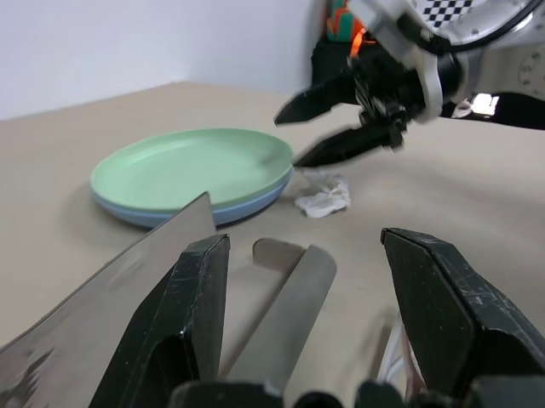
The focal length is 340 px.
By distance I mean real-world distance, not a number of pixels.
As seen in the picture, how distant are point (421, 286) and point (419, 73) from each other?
0.20 metres

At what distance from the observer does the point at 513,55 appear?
0.777 ft

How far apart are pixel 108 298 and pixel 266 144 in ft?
0.92

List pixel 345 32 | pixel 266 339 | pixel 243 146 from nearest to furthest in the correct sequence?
pixel 266 339 → pixel 243 146 → pixel 345 32

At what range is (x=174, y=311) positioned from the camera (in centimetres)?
6.5

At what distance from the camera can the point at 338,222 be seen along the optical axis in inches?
11.51

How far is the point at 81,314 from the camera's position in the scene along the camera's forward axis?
0.13m

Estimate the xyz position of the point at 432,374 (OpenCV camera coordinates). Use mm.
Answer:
(35, 37, 74)

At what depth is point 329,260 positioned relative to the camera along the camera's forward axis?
20.9cm

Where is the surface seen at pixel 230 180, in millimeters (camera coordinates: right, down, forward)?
(-46, -27, 352)

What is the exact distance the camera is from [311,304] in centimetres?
18.2

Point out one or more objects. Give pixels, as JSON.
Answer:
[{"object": "light blue plate", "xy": [162, 218]}]

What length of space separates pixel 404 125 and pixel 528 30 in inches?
3.88

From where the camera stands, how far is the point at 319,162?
0.874 ft

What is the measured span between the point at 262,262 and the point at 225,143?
0.23 m

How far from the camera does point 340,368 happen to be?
17.5 centimetres

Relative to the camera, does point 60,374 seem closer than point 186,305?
No

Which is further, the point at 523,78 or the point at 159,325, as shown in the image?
the point at 523,78
